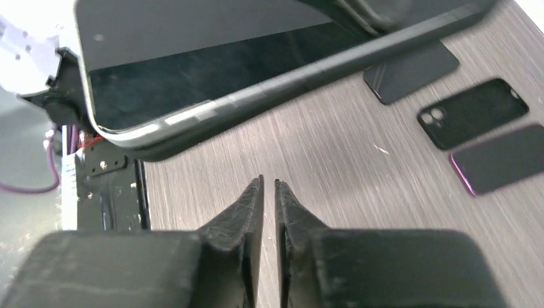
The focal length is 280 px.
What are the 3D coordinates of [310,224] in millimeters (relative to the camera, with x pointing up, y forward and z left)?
(-22, 88, -12)

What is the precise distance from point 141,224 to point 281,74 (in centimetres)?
41.8

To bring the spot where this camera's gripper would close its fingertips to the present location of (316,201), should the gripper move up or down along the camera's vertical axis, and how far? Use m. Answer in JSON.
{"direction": "down", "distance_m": 0.051}

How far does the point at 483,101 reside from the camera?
1.411 ft

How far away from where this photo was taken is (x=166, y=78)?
3.48 inches

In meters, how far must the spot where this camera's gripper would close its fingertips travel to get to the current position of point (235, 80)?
0.07

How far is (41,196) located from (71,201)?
6.1cm

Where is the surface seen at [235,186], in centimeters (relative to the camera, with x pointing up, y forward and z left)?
(-4.9, 43.2, 5.9)

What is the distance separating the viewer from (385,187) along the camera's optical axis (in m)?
0.41

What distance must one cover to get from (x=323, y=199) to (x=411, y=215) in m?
0.12

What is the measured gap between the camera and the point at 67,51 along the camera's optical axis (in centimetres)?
37.9

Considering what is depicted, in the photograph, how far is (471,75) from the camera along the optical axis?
45.2 centimetres

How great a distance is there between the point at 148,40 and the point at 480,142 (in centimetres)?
47.3

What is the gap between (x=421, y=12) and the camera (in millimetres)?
92

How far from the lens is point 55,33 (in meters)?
0.59

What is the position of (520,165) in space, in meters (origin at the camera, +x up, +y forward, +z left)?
(-0.016, 0.389, -0.350)

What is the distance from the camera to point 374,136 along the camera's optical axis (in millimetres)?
434

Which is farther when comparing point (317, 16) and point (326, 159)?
point (326, 159)

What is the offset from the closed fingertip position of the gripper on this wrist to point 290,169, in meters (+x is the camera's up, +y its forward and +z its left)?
(-0.005, 0.281, -0.030)

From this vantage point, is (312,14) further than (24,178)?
No

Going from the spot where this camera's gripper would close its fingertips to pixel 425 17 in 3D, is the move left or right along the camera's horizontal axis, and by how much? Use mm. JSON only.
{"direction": "right", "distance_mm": 54}

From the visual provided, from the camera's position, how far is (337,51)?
3.57 inches

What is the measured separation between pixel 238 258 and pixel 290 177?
1.183 ft

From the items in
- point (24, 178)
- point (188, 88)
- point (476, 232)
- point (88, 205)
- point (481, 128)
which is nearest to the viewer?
point (188, 88)

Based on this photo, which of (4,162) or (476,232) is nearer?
(476,232)

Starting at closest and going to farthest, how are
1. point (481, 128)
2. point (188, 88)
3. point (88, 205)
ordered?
1. point (188, 88)
2. point (481, 128)
3. point (88, 205)
